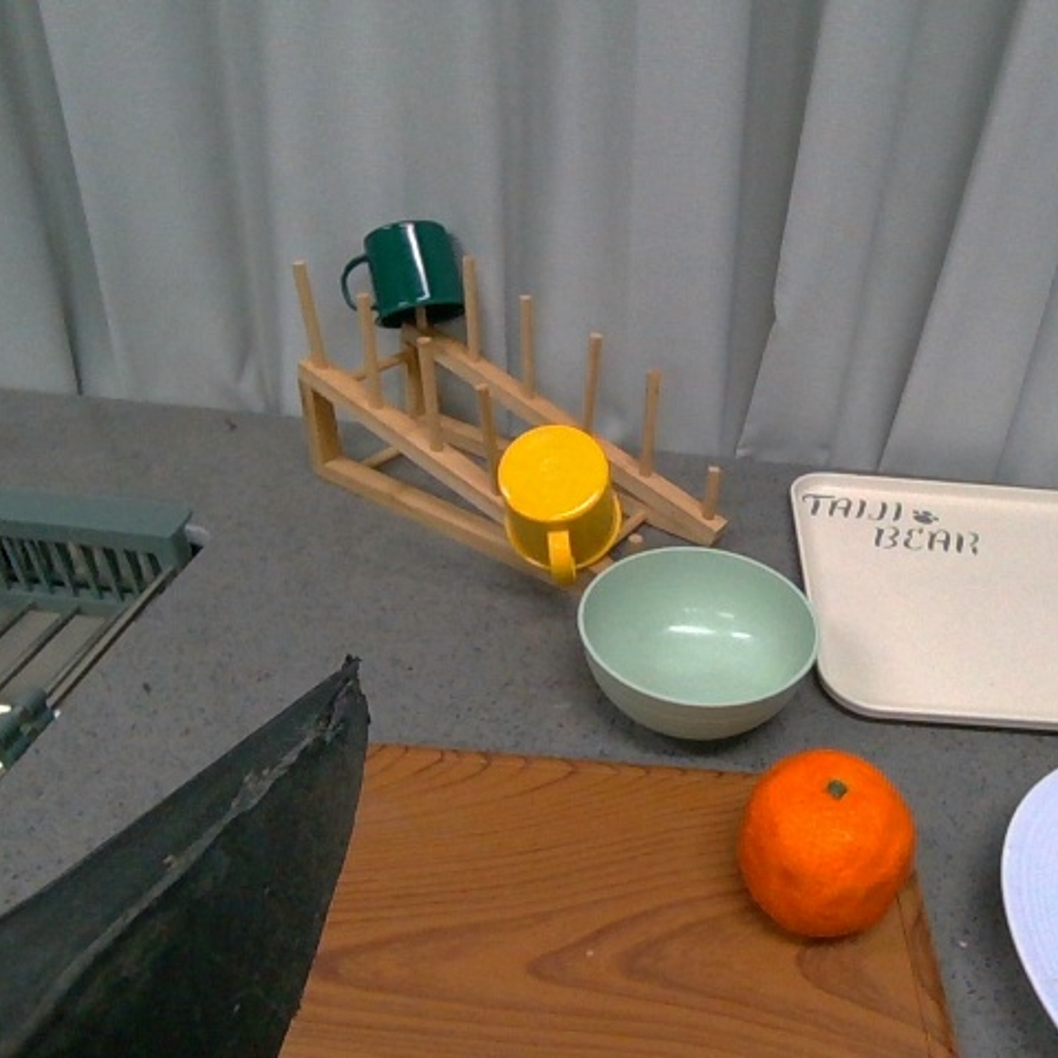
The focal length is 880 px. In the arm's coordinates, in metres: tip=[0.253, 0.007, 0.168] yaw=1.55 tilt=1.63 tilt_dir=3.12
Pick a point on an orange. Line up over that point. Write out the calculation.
Orange: pixel (823, 843)
Spot straight below the gripper: below the image
Gap right in the image ≈ 0.070 m
Gap up in the image ≈ 0.184 m
Image right, in the arm's axes = (cos(yaw), sin(yaw)) = (cos(1.55), sin(1.55)) = (0.021, 1.000)
Image up, in the arm's axes = (-sin(yaw), cos(yaw)) = (-1.000, 0.021)
Move = gap right × image right + gap up × image up = 0.070 × (0.021, 1.000) + 0.184 × (-1.000, 0.021) = (-0.183, 0.074) m
Target = tip + move = (0.253, 0.007) + (-0.183, 0.074) = (0.070, 0.081) m
Length of the move = √((-0.183)² + 0.074²) = 0.197 m
Lined up to begin with (within 0.02 m)? 0.197 ≥ 0.02, so no
